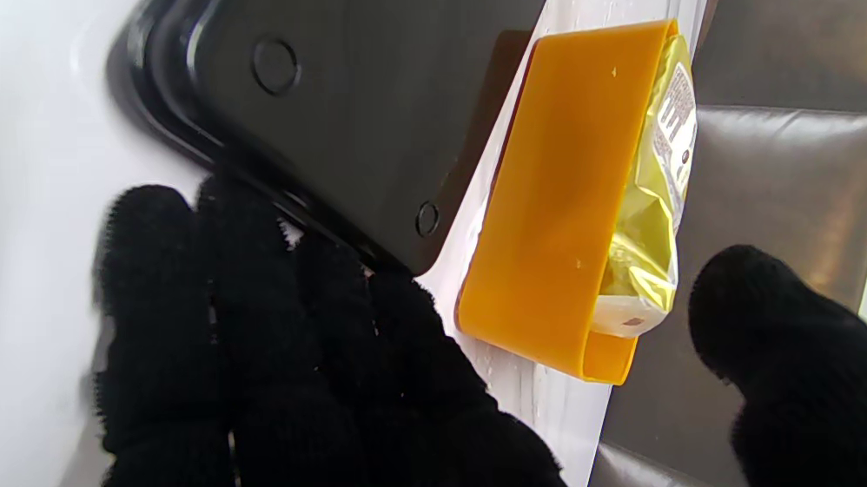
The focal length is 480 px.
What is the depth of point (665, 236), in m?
0.194
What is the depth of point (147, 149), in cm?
10.5
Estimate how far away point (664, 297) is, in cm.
19.3
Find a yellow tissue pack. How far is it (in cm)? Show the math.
Position in the image: (571, 280)
Opposite edges: (546, 364), (647, 24)
Apparent size = √((647 - 546)² + (364 - 24)²) = 355 px
True size ≈ 15.4 cm
Depth = focal length × true size / apparent size = 480 × 15.4 / 355 = 20.8 cm
